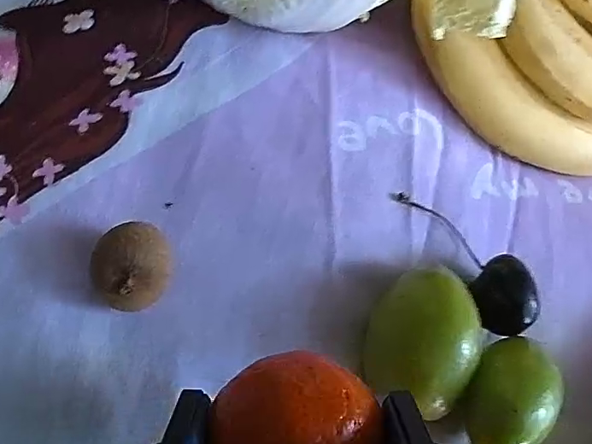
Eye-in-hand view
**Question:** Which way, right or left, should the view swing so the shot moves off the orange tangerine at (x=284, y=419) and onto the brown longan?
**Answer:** left

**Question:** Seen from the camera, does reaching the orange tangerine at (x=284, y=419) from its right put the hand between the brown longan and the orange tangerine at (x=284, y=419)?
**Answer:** no

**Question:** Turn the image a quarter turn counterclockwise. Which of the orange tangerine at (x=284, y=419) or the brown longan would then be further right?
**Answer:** the orange tangerine

